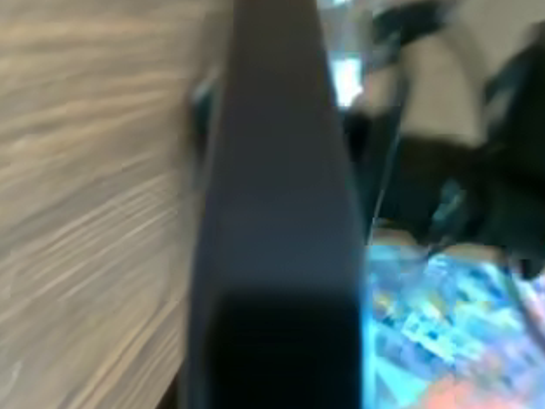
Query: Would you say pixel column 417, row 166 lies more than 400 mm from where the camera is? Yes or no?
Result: no
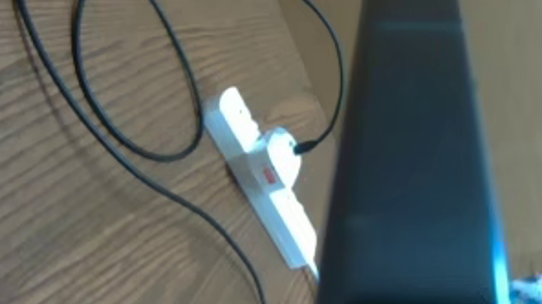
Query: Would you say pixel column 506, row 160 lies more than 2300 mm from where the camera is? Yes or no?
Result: no
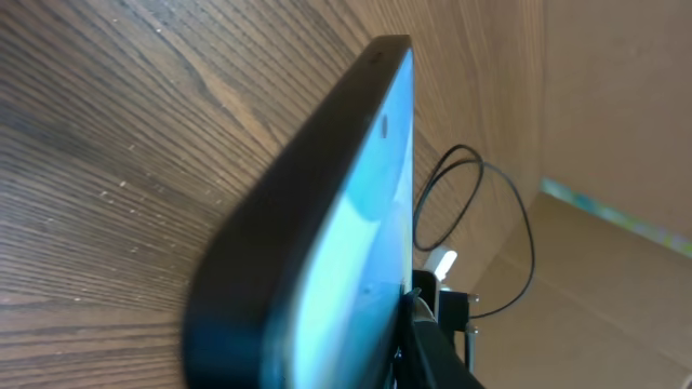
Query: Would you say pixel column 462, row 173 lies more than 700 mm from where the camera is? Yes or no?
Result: no
